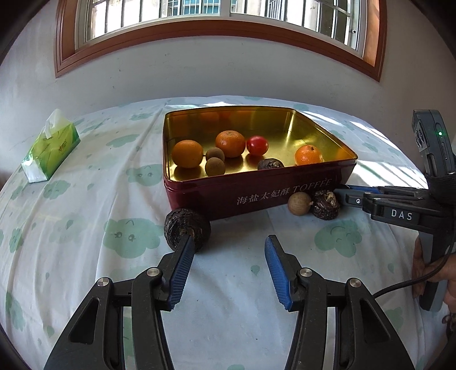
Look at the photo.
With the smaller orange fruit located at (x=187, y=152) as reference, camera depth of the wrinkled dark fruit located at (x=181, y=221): closer.
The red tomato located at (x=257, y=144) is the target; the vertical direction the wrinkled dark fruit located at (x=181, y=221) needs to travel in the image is up.
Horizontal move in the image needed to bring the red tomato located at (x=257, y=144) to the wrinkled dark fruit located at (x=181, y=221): left.
